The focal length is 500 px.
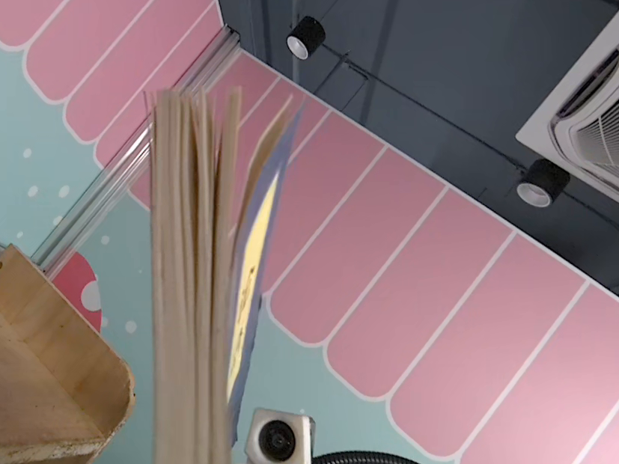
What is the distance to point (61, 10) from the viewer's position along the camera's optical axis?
0.554 m

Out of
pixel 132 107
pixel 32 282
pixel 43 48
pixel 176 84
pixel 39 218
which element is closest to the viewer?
pixel 32 282

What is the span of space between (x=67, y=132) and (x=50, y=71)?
0.335 ft

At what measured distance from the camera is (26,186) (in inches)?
25.63

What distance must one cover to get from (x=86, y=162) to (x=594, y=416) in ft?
2.526

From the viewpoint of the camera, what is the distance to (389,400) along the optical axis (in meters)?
0.726

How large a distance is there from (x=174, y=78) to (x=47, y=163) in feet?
0.879

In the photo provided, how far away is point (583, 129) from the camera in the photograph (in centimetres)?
233.9

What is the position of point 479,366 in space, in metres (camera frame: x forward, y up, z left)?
(0.744, -0.170, -0.214)

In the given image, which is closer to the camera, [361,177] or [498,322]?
[498,322]

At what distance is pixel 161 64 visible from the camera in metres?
0.781

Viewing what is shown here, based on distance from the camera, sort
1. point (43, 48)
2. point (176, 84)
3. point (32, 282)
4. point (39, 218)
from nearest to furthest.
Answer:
point (32, 282) < point (43, 48) < point (39, 218) < point (176, 84)

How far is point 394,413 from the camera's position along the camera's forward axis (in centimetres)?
72.3

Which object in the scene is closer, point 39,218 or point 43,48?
point 43,48

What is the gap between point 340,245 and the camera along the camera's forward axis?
0.786m

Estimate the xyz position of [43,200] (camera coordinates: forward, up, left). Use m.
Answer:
(0.698, 0.047, 0.407)

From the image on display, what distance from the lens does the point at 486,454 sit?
2.343ft

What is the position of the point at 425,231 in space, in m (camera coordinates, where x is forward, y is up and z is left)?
(0.795, -0.001, -0.155)

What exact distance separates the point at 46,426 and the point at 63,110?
1.519ft

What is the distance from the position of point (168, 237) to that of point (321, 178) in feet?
2.409

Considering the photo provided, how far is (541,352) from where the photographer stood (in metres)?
0.753

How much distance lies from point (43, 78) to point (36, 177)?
0.144 metres
